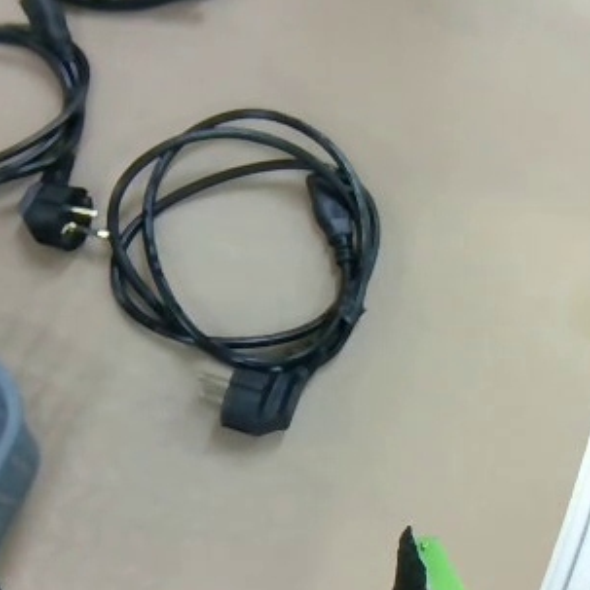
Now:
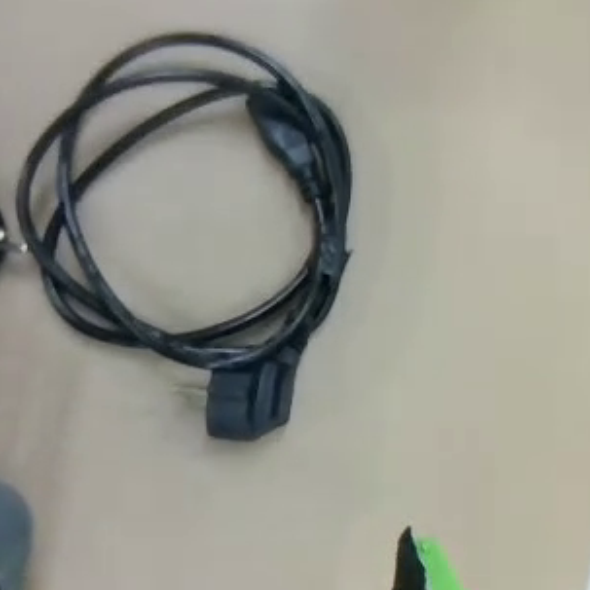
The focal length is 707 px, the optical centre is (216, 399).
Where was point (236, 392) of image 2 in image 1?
[254, 385]
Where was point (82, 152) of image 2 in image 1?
[170, 179]
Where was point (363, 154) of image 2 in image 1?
[388, 240]
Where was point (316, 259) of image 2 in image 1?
[337, 307]
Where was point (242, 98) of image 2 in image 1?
[306, 173]
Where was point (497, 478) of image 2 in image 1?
[452, 527]
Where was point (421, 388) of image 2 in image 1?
[401, 434]
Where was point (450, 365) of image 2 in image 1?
[428, 421]
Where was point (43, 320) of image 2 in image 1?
[100, 301]
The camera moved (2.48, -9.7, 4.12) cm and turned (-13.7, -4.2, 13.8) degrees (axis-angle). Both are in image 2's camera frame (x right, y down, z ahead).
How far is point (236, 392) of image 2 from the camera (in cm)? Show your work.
In image 1: (254, 385)
Lens distortion: small
Corrected for the turn = (254, 385) rotated by (13.7, 4.2, -13.8) degrees = (283, 197)
Shift in y = 197 - 392 = -195 px
Pixels from centre = 197 - 399 = -202 px
Depth = (focal length * move down - pixels from centre * move ahead) / shift = (707 * (-9.7) - (-202) * 4.12) / (-195) = (-6857.9 - (-832.24)) / (-195) = -6025.66 / (-195) = 30.9 cm
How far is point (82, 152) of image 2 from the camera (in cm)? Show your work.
In image 1: (170, 179)
Lens distortion: too large to triangulate
Estimated depth ~ 33.6 cm
